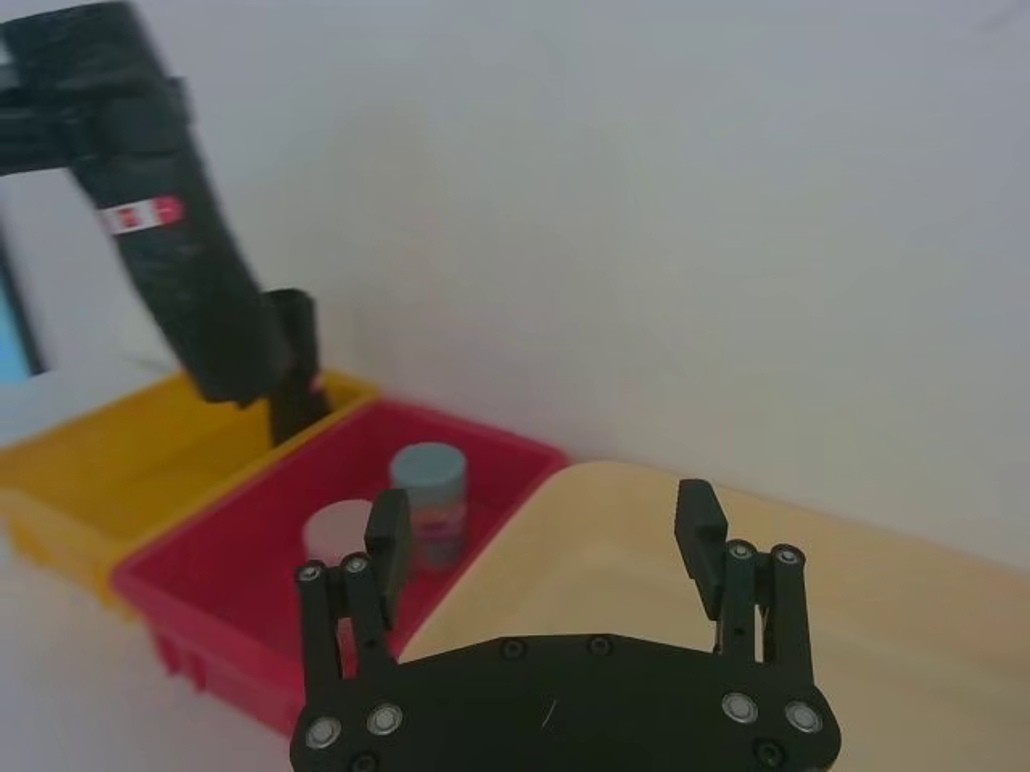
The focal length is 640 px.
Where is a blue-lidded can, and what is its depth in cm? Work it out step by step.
Position in the image: (430, 470)
Edges: (428, 443), (428, 568)
Size in the image = 568 - 443 = 125 px
Physical size: about 8.5 cm
Depth = focal length * physical size / size in the image = 640 * 8.5 / 125 = 43.5 cm
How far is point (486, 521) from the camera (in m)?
0.475
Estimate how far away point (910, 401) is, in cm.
34.1
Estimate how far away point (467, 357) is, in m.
0.493
